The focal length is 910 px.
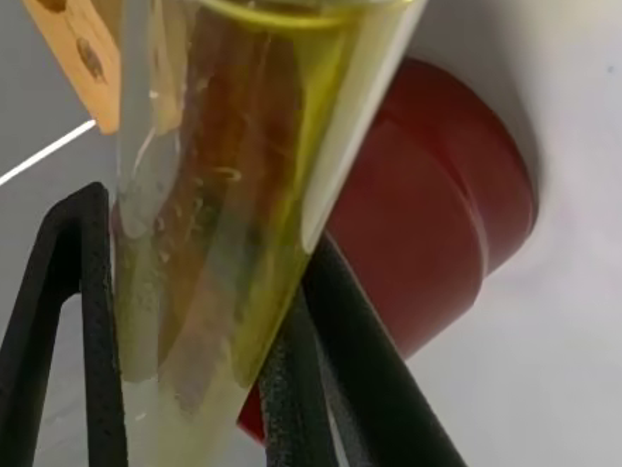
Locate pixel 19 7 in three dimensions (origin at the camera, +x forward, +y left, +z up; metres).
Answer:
(0.392, 0.130, 0.102)

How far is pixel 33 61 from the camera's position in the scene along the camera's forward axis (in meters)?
0.397

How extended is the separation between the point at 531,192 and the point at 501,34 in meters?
0.045

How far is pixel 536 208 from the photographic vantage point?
10.36 inches

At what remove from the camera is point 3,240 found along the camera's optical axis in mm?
394

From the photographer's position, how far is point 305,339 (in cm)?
10.6

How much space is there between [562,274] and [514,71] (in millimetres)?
63

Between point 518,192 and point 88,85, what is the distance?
0.116 metres

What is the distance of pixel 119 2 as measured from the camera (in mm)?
186

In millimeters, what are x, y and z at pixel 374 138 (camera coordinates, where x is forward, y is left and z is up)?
(237, -14, 24)

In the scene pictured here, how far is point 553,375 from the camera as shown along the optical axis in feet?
1.003

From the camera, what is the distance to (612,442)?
30.1 centimetres

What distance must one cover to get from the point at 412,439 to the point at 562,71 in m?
0.155

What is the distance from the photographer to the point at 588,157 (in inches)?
9.39
